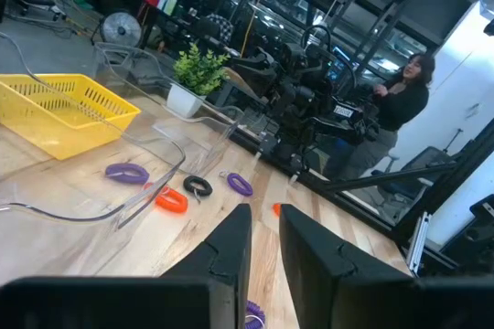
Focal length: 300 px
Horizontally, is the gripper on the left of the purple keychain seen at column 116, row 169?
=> No.
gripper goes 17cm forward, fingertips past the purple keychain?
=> No.
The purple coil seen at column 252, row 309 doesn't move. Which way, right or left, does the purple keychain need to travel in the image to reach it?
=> right
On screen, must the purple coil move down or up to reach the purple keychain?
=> up
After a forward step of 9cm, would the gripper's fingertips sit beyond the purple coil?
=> No.
